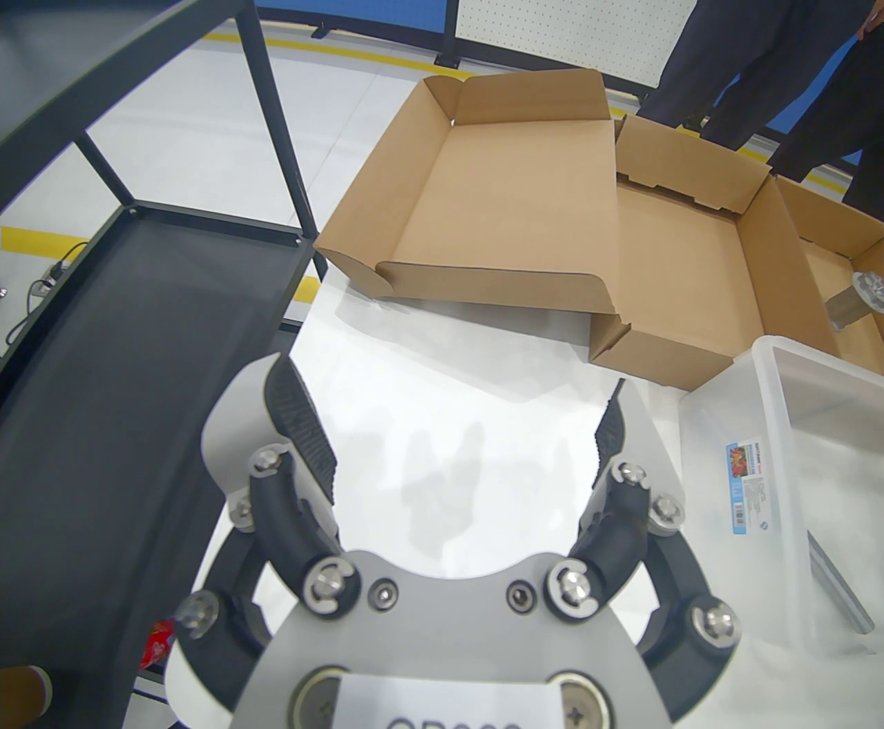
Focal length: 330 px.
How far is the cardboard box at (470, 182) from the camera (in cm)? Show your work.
Real size ≈ 24.5 cm
Edges: (358, 175), (615, 192)
Apparent size = √((615 - 358)² + (192 - 175)²) = 258 px
Depth = focal length · real size / apparent size = 330 · 24.5 / 258 = 31.3 cm
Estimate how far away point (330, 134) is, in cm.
131.9
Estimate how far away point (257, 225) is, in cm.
52.1
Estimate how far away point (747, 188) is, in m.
0.385
